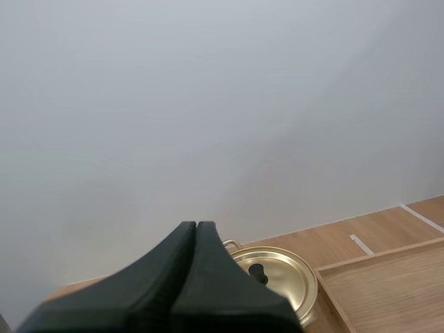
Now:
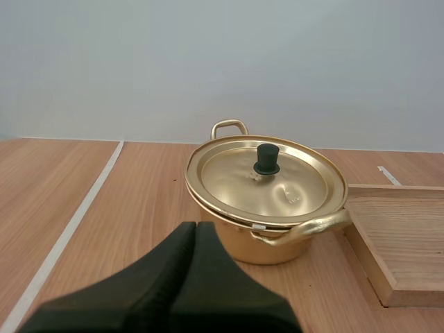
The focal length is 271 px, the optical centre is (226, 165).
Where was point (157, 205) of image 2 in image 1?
hidden
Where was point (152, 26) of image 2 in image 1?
[154, 184]
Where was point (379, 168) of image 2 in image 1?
[351, 237]
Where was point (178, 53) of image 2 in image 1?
[176, 195]
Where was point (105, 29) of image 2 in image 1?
[121, 194]
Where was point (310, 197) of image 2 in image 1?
[293, 297]
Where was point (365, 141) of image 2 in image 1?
[336, 215]
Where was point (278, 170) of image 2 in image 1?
[267, 281]
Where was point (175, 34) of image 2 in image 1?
[171, 184]
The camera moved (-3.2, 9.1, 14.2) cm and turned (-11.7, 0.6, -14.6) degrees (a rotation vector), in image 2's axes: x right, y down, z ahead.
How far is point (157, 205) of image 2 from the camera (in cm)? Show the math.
In image 1: hidden, so can't triangulate
Depth ≈ 34.3 cm
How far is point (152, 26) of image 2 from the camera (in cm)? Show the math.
In image 1: (154, 184)
Lens distortion: small
Without the rotation = (154, 184) rotated by (11.7, -0.6, 14.6) degrees = (155, 109)
Disparity in y = 109 - 26 = 83 px
Pixels from centre = 109 - 165 = -56 px
Depth = (focal length × move down - pixels from centre × move ahead) / disparity = (271 × 9.1 - (-56) × 14.2) / 83 = (2466.1 - (-795.2)) / 83 = 3261.3 / 83 = 39.3 cm
